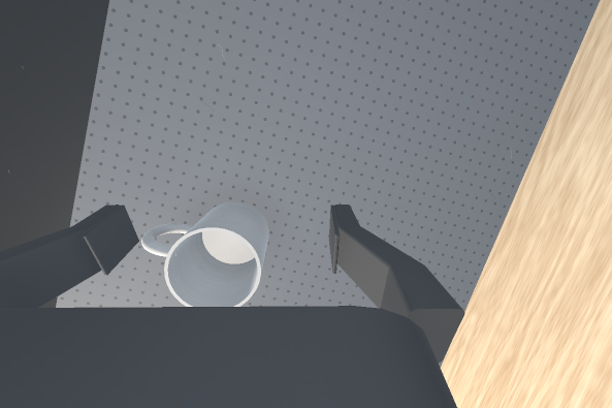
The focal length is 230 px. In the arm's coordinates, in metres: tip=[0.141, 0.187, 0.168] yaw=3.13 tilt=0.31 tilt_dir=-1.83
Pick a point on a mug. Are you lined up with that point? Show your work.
Mug: pixel (214, 256)
Spot straight below the gripper: (264, 175)
Gap right in the image: about -0.064 m
Gap up in the image: about -0.100 m
Image right, in the arm's axes = (cos(yaw), sin(yaw)) = (cos(3.13), sin(3.13)) = (-1.000, 0.012)
Image up, in the arm's axes = (-sin(yaw), cos(yaw)) = (-0.012, -1.000)
Move = gap right * image right + gap up * image up = -0.064 * (-1.000, 0.012) + (-0.100) * (-0.012, -1.000) = (0.065, 0.099) m
New position = tip + move = (0.141, 0.187) + (0.065, 0.099) = (0.206, 0.286) m
Distance to move = sqrt(0.065^2 + 0.099^2) = 0.118 m
Lined up (within 0.02 m)? 0.118 >= 0.02, so no
